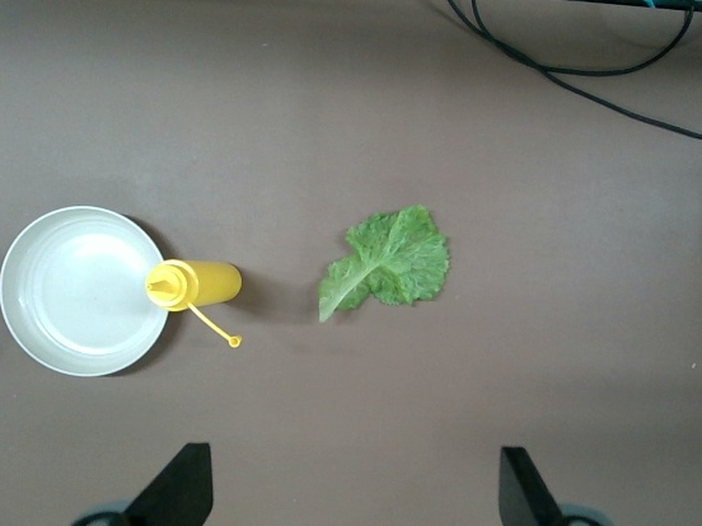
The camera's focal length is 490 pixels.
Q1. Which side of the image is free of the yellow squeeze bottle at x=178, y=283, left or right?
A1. Right

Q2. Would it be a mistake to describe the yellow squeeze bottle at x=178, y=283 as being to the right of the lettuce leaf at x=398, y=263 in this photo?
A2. Yes

